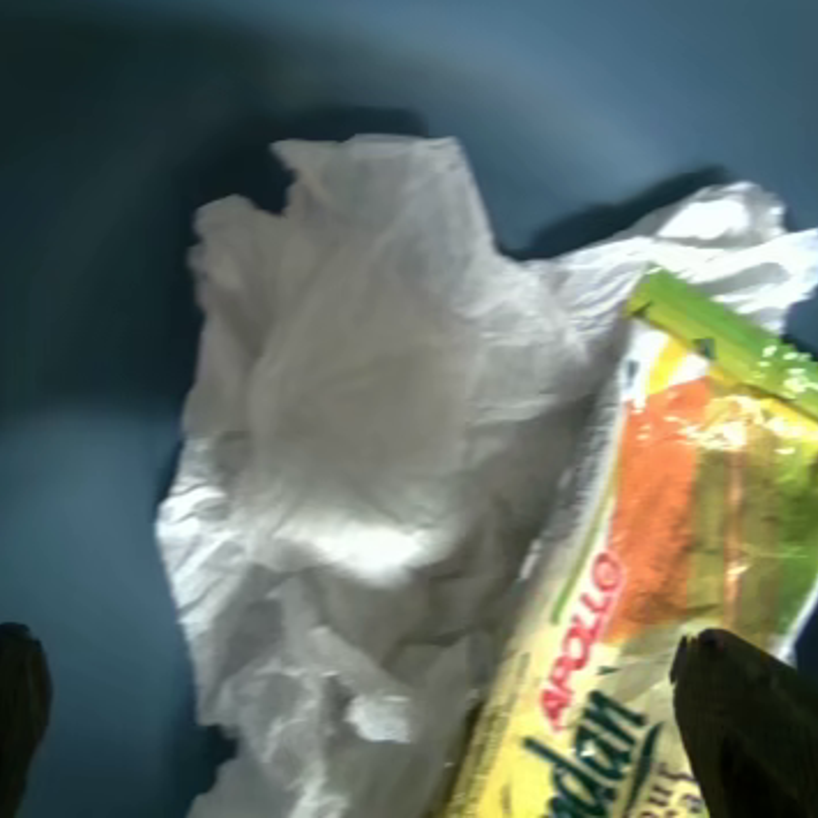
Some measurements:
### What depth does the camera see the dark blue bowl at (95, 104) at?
13.4 centimetres

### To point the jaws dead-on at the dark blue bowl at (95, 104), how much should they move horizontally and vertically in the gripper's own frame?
left 4.7 centimetres, up 6.2 centimetres

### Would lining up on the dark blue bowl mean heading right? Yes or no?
no

